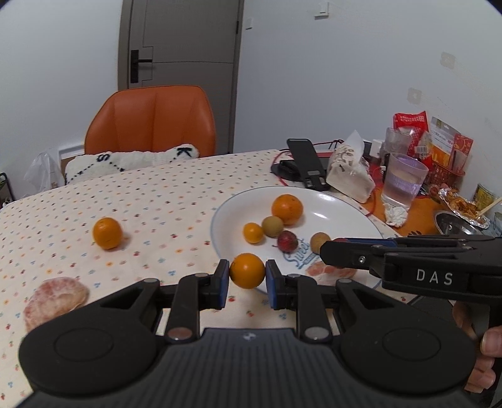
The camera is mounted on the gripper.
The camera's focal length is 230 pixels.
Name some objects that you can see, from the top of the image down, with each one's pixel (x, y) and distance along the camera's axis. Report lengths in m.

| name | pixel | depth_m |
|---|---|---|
| orange leather chair | [161, 118] | 0.719 |
| red snack bag | [419, 121] | 0.492 |
| clear plastic cup | [396, 141] | 0.498 |
| white tissue pack | [347, 170] | 0.387 |
| clear plastic cup | [405, 175] | 0.357 |
| white plate | [329, 214] | 0.319 |
| crumpled white tissue | [396, 216] | 0.347 |
| brown round fruit | [272, 226] | 0.282 |
| brown round fruit | [318, 239] | 0.263 |
| dark red fruit | [287, 241] | 0.260 |
| peeled pomelo segment | [324, 274] | 0.218 |

